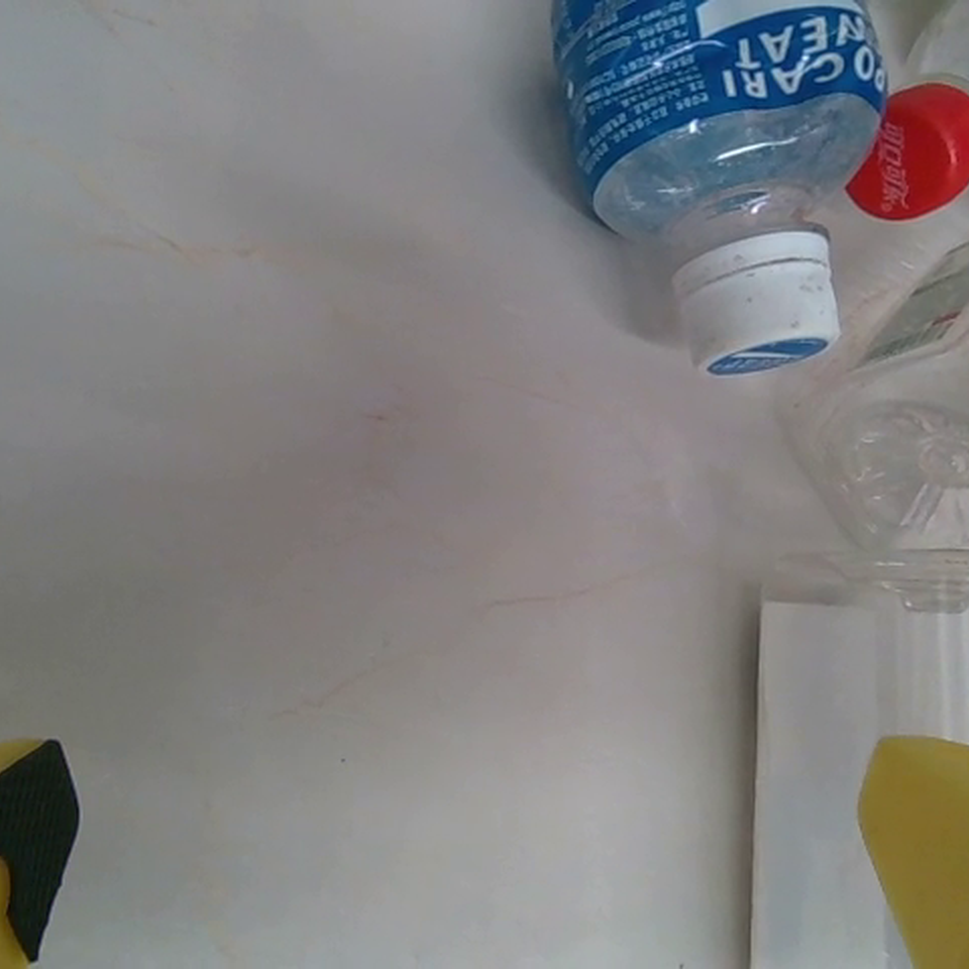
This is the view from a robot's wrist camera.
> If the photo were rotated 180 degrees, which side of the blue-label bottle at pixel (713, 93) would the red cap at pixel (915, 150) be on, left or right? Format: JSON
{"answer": "left"}
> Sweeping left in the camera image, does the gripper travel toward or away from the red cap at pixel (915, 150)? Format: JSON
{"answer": "away from"}
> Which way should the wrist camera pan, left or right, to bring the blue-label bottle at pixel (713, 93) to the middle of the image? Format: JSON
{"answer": "right"}
